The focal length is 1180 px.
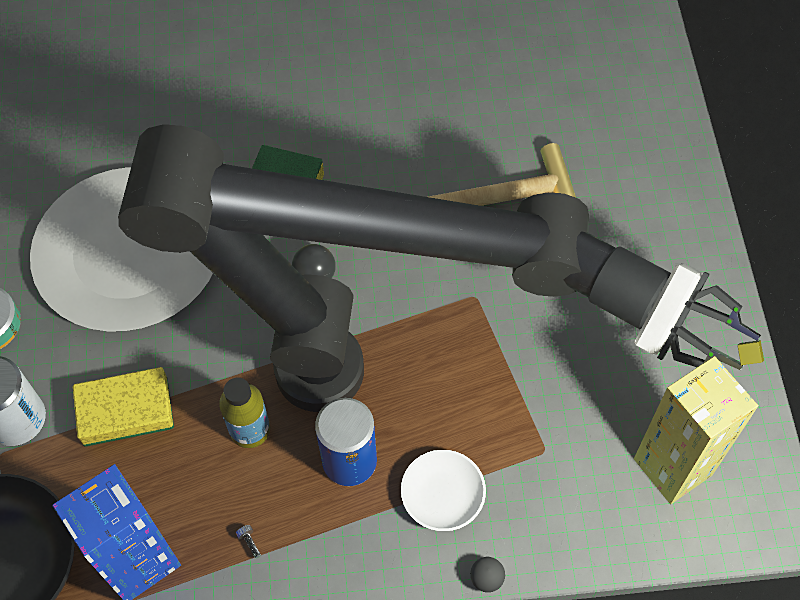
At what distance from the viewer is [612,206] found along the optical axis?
1.59m

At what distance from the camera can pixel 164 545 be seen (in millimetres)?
1290

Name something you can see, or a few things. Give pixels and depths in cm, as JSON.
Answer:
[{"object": "sponge", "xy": [122, 406], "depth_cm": 143.1}, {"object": "bottle", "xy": [244, 413], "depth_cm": 135.7}]

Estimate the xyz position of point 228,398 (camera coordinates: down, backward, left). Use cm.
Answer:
(11.2, -133.7, 19.4)

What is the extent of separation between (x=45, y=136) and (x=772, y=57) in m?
1.74

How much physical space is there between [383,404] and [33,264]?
499mm

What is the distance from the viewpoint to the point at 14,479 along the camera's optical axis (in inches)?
54.04

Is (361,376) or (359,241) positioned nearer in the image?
(359,241)

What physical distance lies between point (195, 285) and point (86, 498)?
1.301ft

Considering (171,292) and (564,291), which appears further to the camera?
(171,292)

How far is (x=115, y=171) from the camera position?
5.285 feet

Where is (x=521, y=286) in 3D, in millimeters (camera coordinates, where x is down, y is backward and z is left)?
(-16, -1385, -143)

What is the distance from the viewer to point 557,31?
1.74m

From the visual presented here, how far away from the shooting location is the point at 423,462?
1.41 metres

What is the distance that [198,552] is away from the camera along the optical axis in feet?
4.52

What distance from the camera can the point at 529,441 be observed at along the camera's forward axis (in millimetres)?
1437

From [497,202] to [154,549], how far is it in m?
0.64
